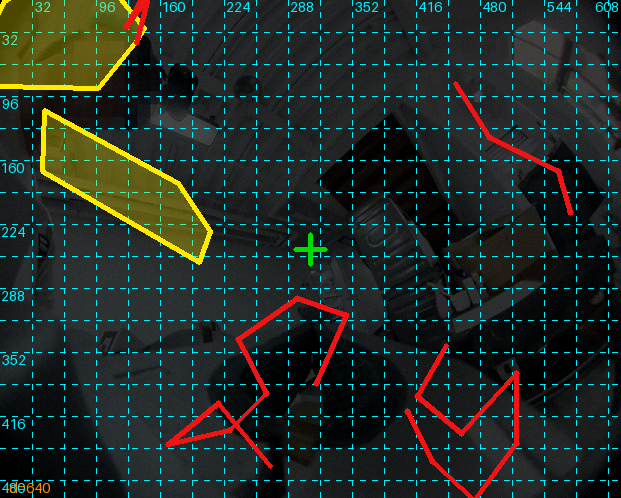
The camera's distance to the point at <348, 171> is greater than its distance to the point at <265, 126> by 0.6 meters.
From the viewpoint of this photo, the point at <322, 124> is 1.6 meters away.
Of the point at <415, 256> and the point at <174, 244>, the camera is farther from the point at <174, 244>.
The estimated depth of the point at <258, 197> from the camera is 2.2 meters.
